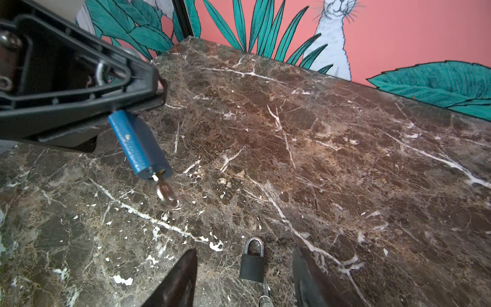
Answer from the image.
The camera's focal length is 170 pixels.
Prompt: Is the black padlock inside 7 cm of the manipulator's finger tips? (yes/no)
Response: No.

